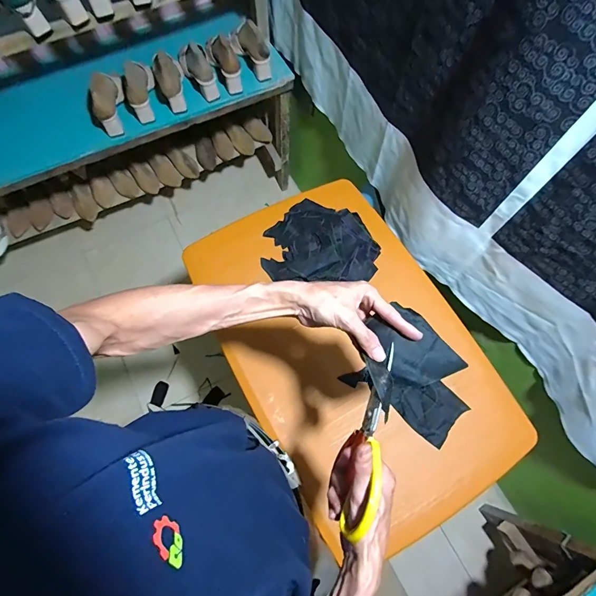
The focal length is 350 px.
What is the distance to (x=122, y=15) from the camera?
0.942 m

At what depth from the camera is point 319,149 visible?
57.20 inches

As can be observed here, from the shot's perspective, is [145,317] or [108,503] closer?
[108,503]

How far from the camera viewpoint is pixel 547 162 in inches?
21.07

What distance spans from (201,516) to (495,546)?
1492 mm

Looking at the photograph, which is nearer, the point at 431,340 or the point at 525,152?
the point at 431,340

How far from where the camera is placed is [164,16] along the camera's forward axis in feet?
4.117

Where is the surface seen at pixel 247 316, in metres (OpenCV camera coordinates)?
(-0.062, 0.023, 0.438)

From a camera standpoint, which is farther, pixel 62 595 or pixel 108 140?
pixel 108 140

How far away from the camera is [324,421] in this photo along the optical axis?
2.347 ft

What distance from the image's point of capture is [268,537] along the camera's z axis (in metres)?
0.347

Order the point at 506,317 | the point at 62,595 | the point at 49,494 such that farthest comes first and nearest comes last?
the point at 506,317
the point at 49,494
the point at 62,595

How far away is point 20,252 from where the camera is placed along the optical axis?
160.8 centimetres

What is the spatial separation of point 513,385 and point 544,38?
2.674 ft

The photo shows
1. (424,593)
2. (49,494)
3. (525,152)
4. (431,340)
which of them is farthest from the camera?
(424,593)

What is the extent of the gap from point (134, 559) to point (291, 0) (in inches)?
54.73

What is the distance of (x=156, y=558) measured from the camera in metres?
0.194

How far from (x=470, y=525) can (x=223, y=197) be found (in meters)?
1.758

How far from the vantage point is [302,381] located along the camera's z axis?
0.749 meters

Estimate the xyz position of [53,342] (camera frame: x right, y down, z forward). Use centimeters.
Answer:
(-19.1, 3.4, 27.6)

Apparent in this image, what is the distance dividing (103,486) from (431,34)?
2.541 ft

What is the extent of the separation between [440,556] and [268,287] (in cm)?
144.1

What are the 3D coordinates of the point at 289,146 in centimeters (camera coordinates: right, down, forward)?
(-3.5, -64.5, 150.6)
